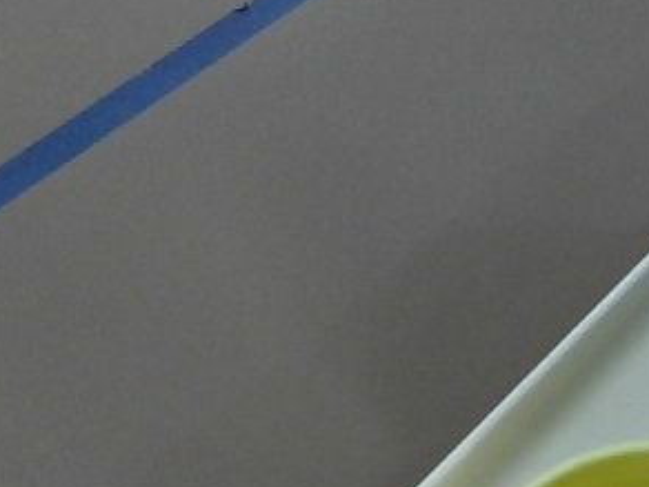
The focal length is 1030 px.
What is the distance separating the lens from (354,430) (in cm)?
24.6

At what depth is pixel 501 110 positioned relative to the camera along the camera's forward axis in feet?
0.898

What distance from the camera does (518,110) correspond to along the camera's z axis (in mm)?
274

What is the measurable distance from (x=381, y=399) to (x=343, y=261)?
0.036 metres

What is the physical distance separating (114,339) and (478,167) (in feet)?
0.329

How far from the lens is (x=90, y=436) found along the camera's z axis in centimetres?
24.8

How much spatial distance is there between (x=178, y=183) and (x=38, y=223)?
0.035 meters

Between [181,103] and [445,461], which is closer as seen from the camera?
[445,461]

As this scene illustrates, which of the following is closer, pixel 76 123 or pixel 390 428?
pixel 390 428

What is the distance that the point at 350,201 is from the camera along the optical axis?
26.6 cm

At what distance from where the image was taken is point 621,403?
0.799 feet

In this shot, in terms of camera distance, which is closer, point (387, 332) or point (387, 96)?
point (387, 332)

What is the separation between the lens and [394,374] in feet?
0.820

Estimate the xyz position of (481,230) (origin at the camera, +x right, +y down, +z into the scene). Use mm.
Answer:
(40, -3, 262)

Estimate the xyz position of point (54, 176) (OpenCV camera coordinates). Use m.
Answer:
(-0.068, -0.017, 0.271)

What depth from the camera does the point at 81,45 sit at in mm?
284

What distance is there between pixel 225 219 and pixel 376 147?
0.043 meters

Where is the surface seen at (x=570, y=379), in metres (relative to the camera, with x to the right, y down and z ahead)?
(0.059, 0.033, 0.244)

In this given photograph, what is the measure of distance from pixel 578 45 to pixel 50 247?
14.9cm

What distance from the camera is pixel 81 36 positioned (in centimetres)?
28.5

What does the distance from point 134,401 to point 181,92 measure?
8.2 centimetres
